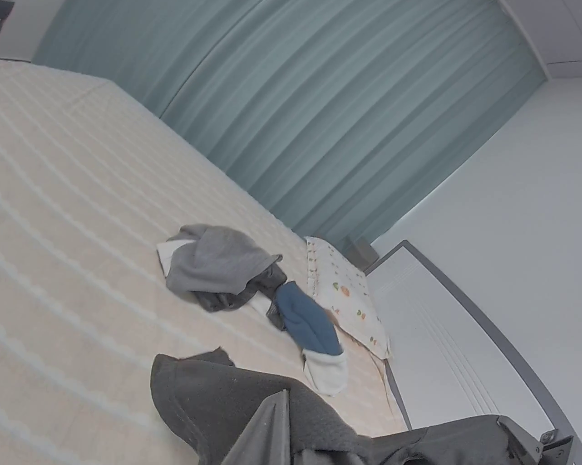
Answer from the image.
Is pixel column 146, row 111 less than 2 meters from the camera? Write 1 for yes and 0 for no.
1

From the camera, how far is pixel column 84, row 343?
0.210 meters.

